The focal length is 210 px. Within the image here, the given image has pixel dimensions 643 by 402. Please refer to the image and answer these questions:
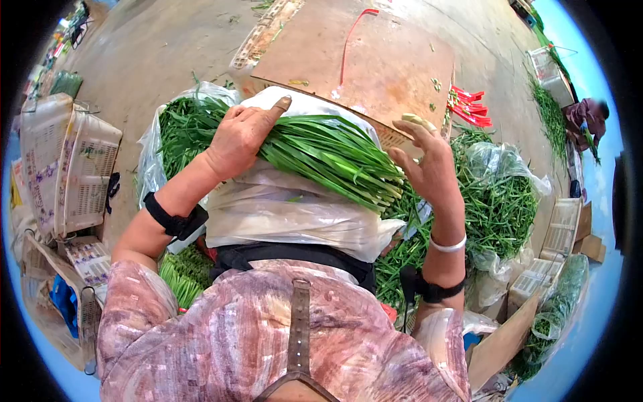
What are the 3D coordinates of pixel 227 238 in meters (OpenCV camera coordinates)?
(-0.165, 0.066, 0.355)

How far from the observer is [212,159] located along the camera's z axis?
262 mm

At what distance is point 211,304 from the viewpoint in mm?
188

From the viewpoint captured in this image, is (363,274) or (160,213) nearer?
(160,213)

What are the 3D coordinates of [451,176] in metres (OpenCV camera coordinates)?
(0.169, -0.033, 0.213)

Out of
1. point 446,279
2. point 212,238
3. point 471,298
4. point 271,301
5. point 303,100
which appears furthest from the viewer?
point 471,298

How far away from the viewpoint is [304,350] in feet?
0.510

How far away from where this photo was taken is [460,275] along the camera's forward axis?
0.243 m

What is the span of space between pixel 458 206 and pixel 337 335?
215mm

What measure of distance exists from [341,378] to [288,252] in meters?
0.233

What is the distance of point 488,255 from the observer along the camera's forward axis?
1.815ft

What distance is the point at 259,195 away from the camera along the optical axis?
1.155 feet

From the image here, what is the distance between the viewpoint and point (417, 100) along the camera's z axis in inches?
15.42

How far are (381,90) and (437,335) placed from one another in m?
0.471

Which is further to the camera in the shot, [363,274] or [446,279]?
[363,274]

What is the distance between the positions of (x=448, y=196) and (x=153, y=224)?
400mm

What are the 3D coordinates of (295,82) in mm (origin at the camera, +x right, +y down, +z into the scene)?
(-44, -259, 386)

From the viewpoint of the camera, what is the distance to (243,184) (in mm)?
352

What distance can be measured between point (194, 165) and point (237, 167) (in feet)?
0.217

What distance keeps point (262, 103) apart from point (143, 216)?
0.264m

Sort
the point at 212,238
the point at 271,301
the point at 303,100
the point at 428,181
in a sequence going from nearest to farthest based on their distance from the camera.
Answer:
1. the point at 271,301
2. the point at 428,181
3. the point at 303,100
4. the point at 212,238

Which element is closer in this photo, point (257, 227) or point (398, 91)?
point (257, 227)

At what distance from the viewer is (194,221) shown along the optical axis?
30.2cm
